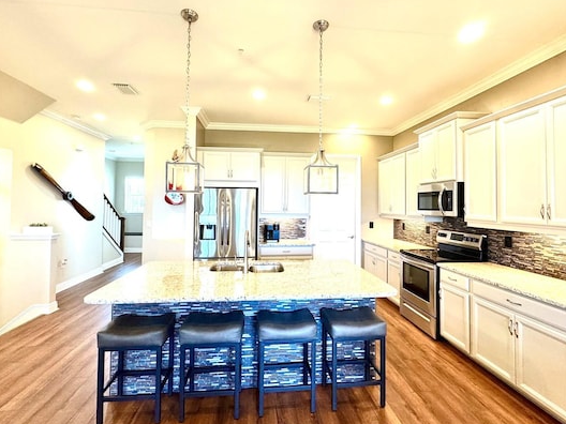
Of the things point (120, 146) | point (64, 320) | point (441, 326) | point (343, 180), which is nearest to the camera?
point (441, 326)

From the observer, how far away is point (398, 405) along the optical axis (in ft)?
7.62

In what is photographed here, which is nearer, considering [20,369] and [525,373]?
[525,373]

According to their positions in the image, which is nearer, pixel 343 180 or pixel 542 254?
pixel 542 254

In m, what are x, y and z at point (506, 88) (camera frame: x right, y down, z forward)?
(2.30, -1.28, 3.04)

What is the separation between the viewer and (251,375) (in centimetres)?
251

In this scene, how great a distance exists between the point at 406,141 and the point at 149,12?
429cm

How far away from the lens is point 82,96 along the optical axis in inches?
153

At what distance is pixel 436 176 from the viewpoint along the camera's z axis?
11.9ft

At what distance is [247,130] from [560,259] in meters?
4.37

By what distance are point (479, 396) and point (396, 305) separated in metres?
2.09

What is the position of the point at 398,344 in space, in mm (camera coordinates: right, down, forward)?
(1229, 1400, 3310)

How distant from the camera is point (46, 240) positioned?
4.16m

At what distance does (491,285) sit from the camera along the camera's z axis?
2.54m

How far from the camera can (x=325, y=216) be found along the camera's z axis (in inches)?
211

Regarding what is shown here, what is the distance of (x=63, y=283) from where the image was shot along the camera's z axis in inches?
207

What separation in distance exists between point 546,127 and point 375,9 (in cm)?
160

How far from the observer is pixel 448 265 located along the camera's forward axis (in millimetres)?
3099

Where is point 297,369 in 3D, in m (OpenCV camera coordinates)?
(0.12, 1.27, 2.52)

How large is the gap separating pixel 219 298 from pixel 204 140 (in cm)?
367

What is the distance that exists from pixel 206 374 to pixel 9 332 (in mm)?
2770

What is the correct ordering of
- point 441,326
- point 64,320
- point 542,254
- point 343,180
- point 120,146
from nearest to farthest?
point 542,254
point 441,326
point 64,320
point 343,180
point 120,146

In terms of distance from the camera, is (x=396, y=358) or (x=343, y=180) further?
(x=343, y=180)
